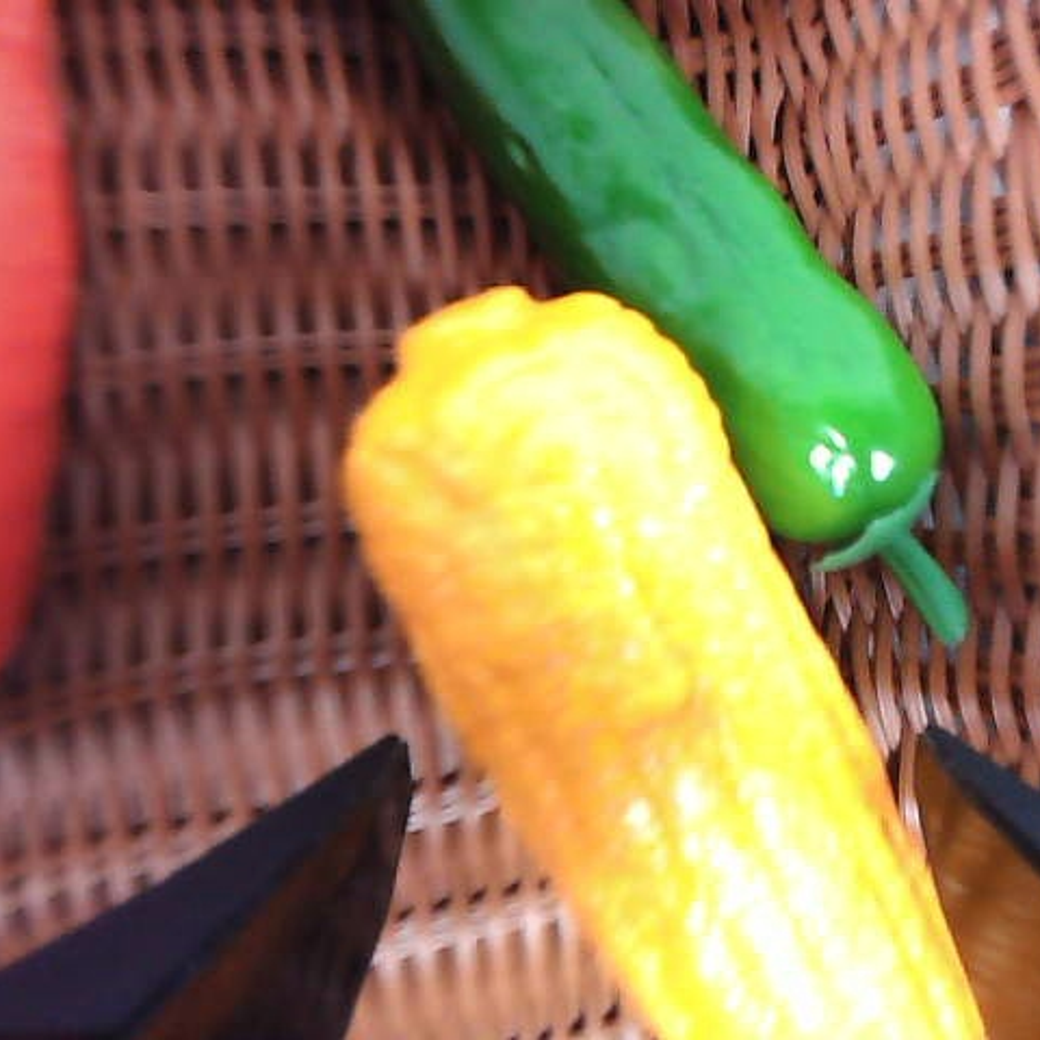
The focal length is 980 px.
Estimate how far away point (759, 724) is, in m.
0.115
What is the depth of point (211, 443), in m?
0.148
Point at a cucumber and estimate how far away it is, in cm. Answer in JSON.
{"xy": [694, 239], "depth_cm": 13.6}
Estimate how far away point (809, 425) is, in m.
0.131
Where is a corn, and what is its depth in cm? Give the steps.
Location: (631, 716)
Endpoints: (489, 780), (810, 628)
Apparent size = sqrt((810 - 489)**2 + (780 - 628)**2) = 355 px
Actual size ~ 4.4 cm
Distance from the camera = focal length * actual size / apparent size = 980 * 4.4 / 355 = 12.1 cm
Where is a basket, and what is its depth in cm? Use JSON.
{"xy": [239, 432], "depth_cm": 14.9}
